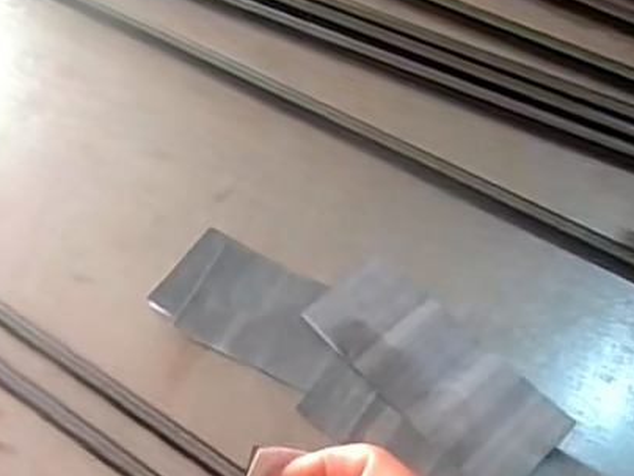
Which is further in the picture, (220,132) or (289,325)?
(220,132)

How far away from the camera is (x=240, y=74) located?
64.3 centimetres

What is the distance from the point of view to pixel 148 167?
1.978 feet

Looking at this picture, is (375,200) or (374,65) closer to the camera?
(375,200)

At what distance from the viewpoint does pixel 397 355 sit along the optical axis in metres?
0.54

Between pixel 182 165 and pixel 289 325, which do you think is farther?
pixel 182 165

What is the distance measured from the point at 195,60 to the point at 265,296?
20.0cm

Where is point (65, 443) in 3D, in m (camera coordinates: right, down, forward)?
(-0.146, 0.120, 0.520)

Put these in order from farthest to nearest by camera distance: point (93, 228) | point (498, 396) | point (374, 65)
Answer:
point (374, 65)
point (93, 228)
point (498, 396)

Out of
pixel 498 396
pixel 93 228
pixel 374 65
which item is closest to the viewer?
pixel 498 396

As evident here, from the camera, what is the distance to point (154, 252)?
1.875 feet

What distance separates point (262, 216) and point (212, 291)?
0.07 metres

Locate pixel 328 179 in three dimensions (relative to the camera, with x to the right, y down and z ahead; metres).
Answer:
(0.008, -0.039, 0.600)

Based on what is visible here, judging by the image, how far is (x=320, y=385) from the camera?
527mm

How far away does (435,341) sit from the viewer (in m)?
0.54

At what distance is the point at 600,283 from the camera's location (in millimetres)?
542

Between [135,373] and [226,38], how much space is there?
0.27 metres

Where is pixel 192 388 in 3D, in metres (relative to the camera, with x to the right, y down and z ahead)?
(-0.074, 0.090, 0.531)

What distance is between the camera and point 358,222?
1.907 feet

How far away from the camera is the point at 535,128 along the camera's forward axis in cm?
61.2

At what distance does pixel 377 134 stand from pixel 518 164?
0.10 m

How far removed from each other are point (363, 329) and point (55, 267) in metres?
0.20
